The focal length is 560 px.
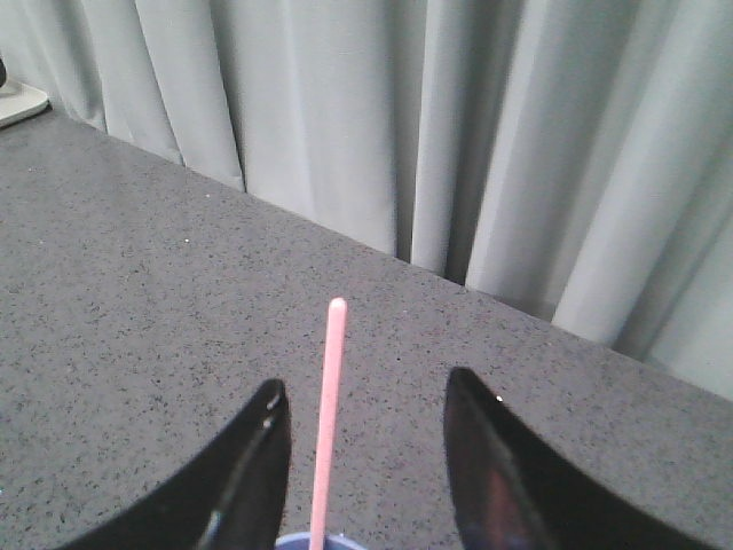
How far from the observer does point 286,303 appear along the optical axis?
50.5 centimetres

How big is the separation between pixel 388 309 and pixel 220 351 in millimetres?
149

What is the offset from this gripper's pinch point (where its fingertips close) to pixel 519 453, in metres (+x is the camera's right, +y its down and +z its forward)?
(0.019, -0.005, -0.035)

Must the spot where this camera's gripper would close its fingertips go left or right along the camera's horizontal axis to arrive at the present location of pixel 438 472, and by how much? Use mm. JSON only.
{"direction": "right", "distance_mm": 48}

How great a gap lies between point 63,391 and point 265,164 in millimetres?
298

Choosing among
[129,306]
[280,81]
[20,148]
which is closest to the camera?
[129,306]

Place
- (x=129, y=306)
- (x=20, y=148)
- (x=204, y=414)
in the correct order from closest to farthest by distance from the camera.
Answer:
(x=204, y=414) → (x=129, y=306) → (x=20, y=148)

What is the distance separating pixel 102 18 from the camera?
0.589 meters

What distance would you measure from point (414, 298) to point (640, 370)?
0.637 feet

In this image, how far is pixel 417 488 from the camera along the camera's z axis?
14.75 inches

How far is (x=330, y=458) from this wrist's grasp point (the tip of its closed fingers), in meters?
0.131

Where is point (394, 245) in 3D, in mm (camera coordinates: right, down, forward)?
(32, -16, 569)

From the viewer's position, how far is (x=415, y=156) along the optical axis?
20.16 inches

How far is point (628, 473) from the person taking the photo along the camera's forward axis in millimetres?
389

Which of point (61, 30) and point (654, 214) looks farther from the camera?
point (61, 30)

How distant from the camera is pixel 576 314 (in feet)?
1.587

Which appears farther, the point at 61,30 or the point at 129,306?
the point at 61,30

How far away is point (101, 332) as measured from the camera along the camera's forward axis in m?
0.470

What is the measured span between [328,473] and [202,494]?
175mm

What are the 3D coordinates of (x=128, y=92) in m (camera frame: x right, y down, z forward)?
(-0.264, -0.191, 0.642)

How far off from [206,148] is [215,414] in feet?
1.059

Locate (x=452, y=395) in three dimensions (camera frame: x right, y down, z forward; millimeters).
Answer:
(17, 25, 107)

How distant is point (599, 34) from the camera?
1.272 ft

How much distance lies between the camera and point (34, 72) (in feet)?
2.499

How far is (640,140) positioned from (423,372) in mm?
230

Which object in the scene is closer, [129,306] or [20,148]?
[129,306]

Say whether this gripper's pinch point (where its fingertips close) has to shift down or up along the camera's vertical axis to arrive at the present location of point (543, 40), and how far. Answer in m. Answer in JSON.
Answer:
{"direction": "up", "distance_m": 0.183}
